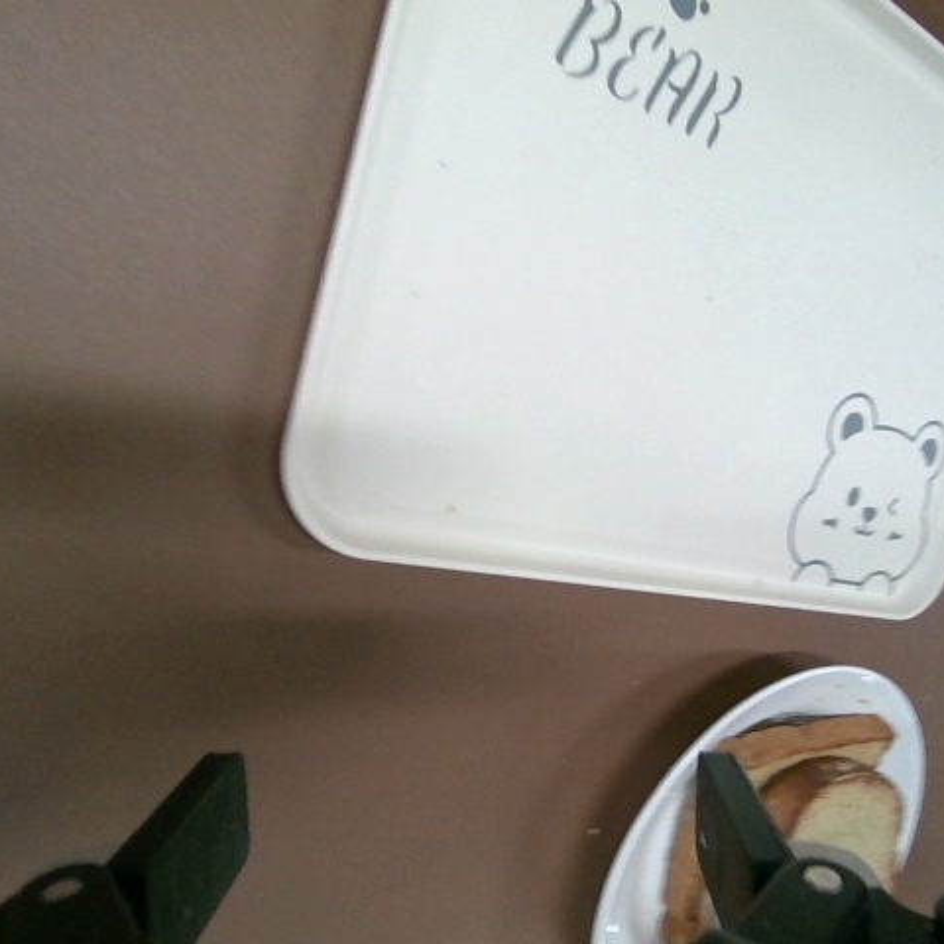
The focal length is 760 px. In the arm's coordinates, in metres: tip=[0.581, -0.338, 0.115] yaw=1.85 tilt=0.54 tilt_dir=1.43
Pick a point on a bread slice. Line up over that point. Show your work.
Bread slice: pixel (826, 801)
Spot straight below the gripper: (326, 574)
Offset right in the picture ≈ 0.200 m
Offset up in the picture ≈ -0.136 m
Picture right, in the arm's axes = (cos(yaw), sin(yaw)) = (cos(1.85), sin(1.85)) = (-0.276, 0.961)
Picture up, in the arm's axes = (-sin(yaw), cos(yaw)) = (-0.961, -0.276)
Move = offset right · picture right + offset up · picture up = 0.200 · (-0.276, 0.961) + (-0.136) · (-0.961, -0.276) = (0.075, 0.230) m
Goal = tip + move = (0.581, -0.338) + (0.075, 0.230) = (0.656, -0.108) m
Distance to move = √(0.075² + 0.230²) = 0.242 m
Lined up before moving (within 0.02 m)? 0.242 ≥ 0.02, so no
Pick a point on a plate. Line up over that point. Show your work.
Plate: pixel (836, 689)
Spot straight below the gripper: (326, 574)
Offset right in the picture ≈ 0.236 m
Offset up in the picture ≈ -0.105 m
Picture right, in the arm's axes = (cos(yaw), sin(yaw)) = (cos(1.85), sin(1.85)) = (-0.276, 0.961)
Picture up, in the arm's axes = (-sin(yaw), cos(yaw)) = (-0.961, -0.276)
Move = offset right · picture right + offset up · picture up = 0.236 · (-0.276, 0.961) + (-0.105) · (-0.961, -0.276) = (0.036, 0.256) m
Goal = tip + move = (0.581, -0.338) + (0.036, 0.256) = (0.617, -0.082) m
Distance to move = √(0.036² + 0.256²) = 0.259 m
Lined up before moving (within 0.02 m)? 0.259 ≥ 0.02, so no
